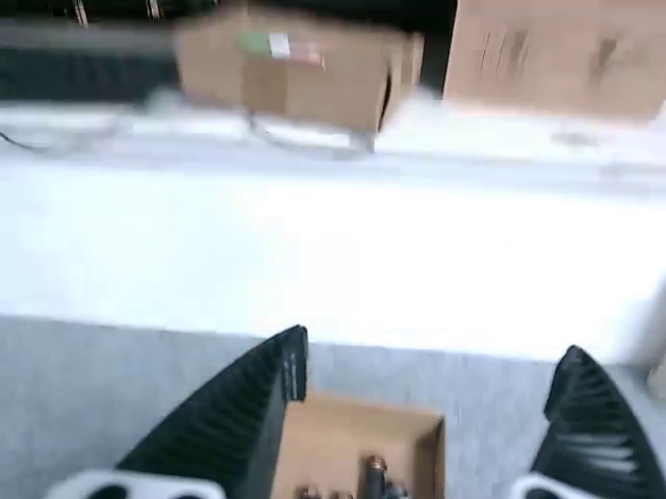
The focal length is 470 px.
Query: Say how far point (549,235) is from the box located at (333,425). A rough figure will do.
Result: A straight line from point (549,235) to the box located at (333,425) would be 284 mm long.
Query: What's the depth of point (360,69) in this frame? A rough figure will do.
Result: Measured from the camera, point (360,69) is 355 mm away.
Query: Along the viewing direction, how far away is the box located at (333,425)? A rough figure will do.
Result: The depth of the box located at (333,425) is 458 mm.
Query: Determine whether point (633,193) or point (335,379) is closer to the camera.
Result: Between point (335,379) and point (633,193), the nearer to the camera turns out to be point (633,193).
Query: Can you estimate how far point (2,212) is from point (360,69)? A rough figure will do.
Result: Between point (360,69) and point (2,212), the distance is 403 mm.
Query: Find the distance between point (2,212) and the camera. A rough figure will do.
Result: From the lens, point (2,212) is about 488 mm away.
